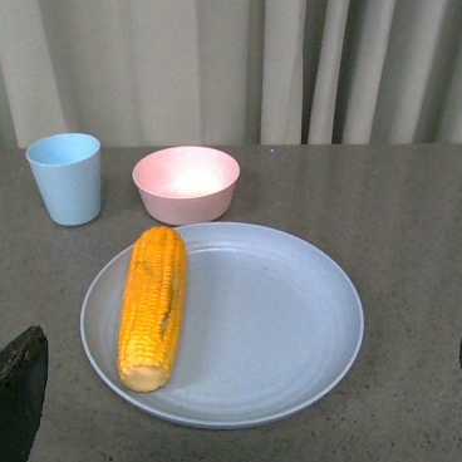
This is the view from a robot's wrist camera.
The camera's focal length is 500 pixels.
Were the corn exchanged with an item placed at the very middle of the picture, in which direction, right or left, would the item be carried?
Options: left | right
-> left
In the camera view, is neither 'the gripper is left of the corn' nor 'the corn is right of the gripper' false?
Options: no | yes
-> no
